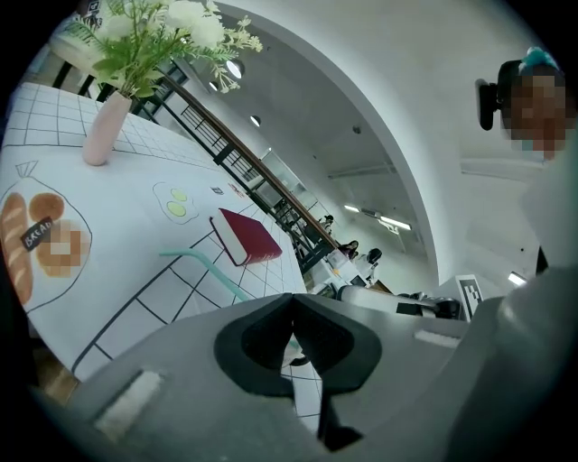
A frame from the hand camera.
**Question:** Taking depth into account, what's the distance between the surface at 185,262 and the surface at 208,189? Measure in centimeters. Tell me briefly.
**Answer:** The 3D distance between the surface at 185,262 and the surface at 208,189 comes to 35.7 cm.

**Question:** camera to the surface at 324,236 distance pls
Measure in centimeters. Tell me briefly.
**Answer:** The distance from the camera to the surface at 324,236 is 125.3 cm.

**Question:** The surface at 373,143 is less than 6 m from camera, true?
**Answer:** Yes.

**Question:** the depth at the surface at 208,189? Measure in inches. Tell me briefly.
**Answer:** In this image, the depth of the surface at 208,189 is roughly 17.7 in.

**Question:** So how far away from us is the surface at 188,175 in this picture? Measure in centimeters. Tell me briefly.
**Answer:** Measured from the camera, the surface at 188,175 is 38.8 cm away.

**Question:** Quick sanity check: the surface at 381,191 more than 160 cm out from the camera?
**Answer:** Yes.

